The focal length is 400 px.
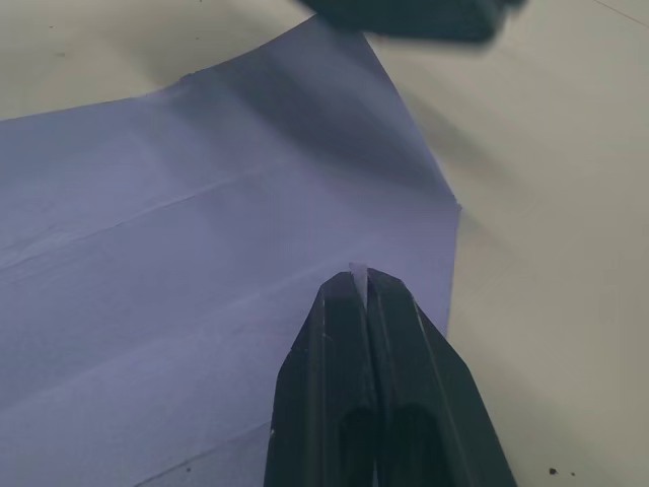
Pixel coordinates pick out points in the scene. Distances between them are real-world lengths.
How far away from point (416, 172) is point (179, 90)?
100mm

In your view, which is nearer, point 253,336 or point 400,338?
point 400,338

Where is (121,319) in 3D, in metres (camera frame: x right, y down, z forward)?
(-0.052, 0.020, 0.101)

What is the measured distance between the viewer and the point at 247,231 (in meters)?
0.120

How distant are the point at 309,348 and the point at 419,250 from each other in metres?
0.060

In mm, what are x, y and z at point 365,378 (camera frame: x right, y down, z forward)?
(6, 22, 62)

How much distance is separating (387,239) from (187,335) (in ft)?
0.198

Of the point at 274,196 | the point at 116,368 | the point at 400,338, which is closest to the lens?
the point at 400,338

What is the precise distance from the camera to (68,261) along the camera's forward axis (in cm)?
11.2

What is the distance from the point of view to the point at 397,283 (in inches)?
3.14

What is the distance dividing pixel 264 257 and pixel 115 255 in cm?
4.3

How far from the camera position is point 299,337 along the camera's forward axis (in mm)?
70

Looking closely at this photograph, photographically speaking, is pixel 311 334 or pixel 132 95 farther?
pixel 132 95

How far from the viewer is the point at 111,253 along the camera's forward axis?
0.115 m

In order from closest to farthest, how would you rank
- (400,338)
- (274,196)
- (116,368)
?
1. (400,338)
2. (116,368)
3. (274,196)

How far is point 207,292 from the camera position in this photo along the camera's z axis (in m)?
0.103

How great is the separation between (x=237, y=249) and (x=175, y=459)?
55mm

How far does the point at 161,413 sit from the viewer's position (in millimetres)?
88

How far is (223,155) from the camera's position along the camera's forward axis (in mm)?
137

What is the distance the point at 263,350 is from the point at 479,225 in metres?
0.082

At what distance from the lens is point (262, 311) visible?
0.099 m

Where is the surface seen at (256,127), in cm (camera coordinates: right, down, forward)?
(-2.5, -4.1, 14.5)

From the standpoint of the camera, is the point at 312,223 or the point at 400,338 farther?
the point at 312,223
